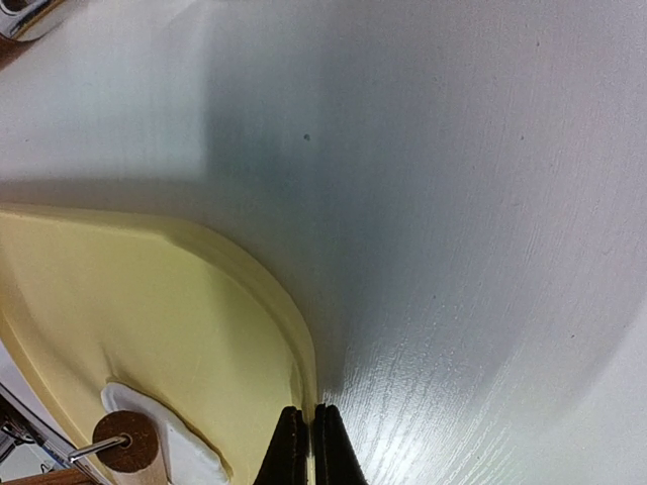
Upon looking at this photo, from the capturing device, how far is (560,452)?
0.085m

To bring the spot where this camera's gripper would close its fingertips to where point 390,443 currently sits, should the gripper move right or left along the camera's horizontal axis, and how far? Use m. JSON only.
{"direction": "right", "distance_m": 0.023}

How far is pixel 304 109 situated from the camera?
0.064 meters

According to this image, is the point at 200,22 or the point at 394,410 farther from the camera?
the point at 394,410

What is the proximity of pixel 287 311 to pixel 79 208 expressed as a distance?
0.077m

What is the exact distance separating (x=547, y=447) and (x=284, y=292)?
10.2cm

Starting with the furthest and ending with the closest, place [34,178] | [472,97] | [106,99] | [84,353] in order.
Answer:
[84,353] > [34,178] > [106,99] > [472,97]

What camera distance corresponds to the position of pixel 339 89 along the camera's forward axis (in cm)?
6.0

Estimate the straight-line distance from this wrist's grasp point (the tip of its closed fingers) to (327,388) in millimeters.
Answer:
9

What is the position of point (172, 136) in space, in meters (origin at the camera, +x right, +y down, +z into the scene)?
(-0.034, -0.025, 0.074)

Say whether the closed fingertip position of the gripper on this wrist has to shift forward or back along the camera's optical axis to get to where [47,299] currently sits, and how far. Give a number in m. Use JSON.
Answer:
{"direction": "forward", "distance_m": 0.036}

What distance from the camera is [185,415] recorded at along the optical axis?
12.9 cm

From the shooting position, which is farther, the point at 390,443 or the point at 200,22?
the point at 390,443

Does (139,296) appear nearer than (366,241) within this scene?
No

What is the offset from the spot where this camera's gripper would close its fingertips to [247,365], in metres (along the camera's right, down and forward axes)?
(-0.023, -0.014, 0.006)

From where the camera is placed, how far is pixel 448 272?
70 millimetres

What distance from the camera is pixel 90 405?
17.2 cm

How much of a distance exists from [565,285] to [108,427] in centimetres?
17.2

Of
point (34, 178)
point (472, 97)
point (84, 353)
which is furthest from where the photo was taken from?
point (84, 353)

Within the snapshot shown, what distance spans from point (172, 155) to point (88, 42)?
0.043 meters

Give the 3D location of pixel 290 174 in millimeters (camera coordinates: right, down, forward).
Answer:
(-5, -14, 71)

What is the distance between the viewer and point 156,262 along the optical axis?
9.2cm

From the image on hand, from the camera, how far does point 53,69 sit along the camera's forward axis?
0.075 m

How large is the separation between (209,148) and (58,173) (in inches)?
2.55

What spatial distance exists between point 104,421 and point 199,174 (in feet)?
0.406

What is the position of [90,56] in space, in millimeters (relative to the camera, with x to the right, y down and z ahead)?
(-60, -50, 70)

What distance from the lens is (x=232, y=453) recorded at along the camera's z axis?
131 millimetres
